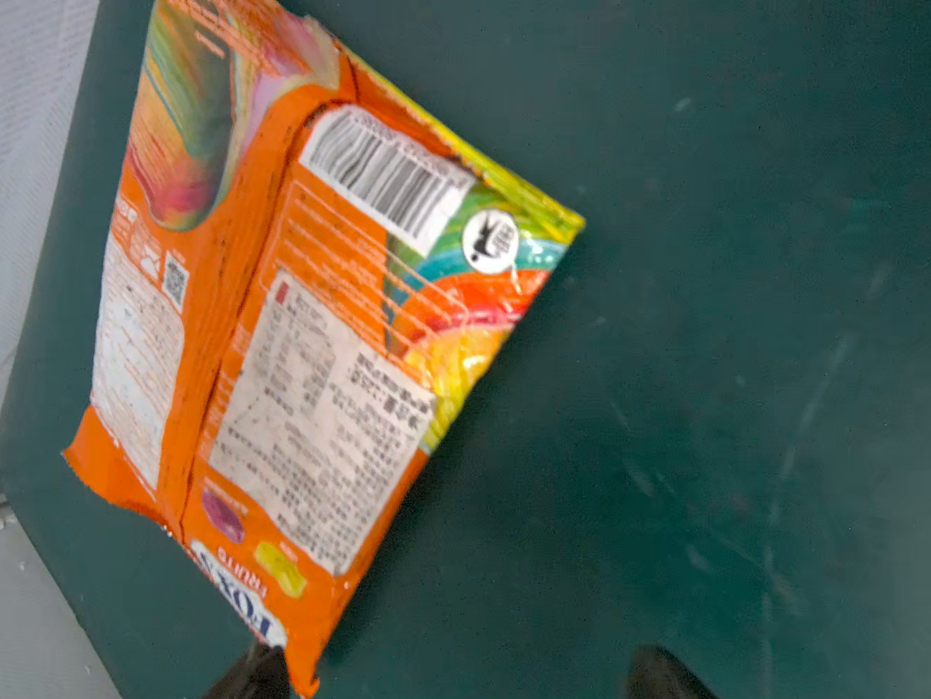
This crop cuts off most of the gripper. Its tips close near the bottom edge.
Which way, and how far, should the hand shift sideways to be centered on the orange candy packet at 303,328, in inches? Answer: That's 1.4 inches to the left.
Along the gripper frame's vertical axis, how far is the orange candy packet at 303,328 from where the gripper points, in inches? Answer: It's 2.1 inches up in the gripper's frame.
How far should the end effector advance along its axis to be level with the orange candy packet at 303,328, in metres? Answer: Looks like 0.043 metres.
